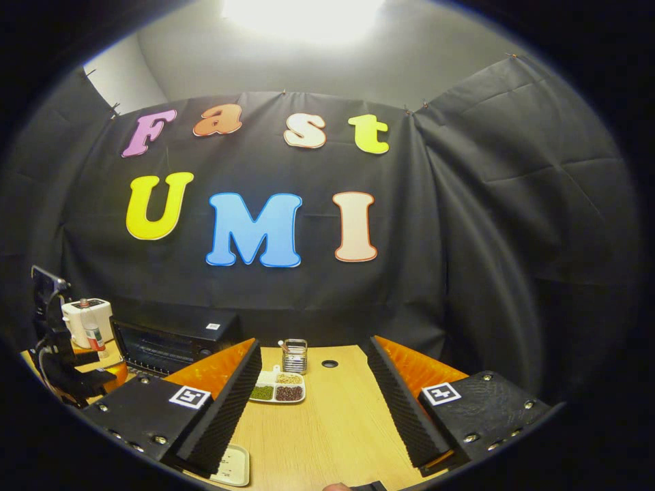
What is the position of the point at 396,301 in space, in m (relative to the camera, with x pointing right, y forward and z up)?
(0.308, 0.901, -0.278)

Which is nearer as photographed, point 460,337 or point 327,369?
point 327,369

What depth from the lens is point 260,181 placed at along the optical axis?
87.5 cm

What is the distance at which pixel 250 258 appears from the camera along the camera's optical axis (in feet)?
2.704

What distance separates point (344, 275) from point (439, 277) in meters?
0.421

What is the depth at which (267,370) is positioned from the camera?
54.4cm

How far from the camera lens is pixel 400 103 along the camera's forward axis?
46.24 inches

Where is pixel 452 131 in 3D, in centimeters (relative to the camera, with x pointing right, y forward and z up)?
(62.5, 80.8, 63.2)

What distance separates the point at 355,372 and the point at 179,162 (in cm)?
122.5

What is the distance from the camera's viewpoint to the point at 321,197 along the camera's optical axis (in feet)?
3.022

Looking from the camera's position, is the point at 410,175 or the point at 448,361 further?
the point at 410,175

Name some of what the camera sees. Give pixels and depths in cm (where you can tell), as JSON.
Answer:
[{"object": "small cream tray", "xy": [231, 467]}, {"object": "divided plate", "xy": [278, 388], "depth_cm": 44.3}, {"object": "oven", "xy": [167, 344]}]

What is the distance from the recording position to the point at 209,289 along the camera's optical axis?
0.776m

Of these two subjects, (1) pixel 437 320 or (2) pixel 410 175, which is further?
(2) pixel 410 175

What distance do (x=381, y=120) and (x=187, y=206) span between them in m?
1.154

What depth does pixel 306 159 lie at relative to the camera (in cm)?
93.4

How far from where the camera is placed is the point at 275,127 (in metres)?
0.917

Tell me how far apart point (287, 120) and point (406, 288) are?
107.7 centimetres
